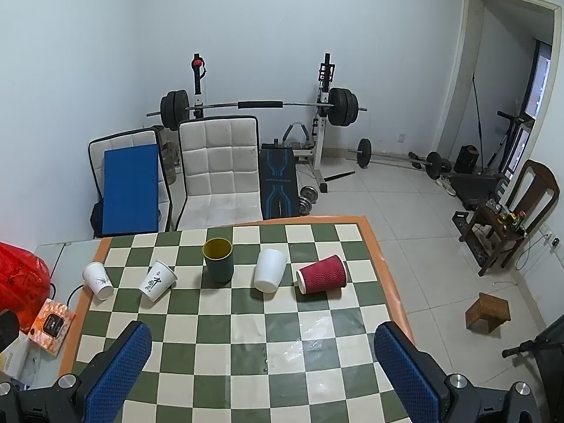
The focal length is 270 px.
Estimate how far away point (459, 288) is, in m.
1.492
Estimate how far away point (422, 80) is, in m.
1.969
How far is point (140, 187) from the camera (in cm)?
116.2
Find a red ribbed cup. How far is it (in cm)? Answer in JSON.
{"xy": [328, 273], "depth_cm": 61.4}
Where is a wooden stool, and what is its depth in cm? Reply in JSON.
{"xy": [482, 311], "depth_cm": 114.7}
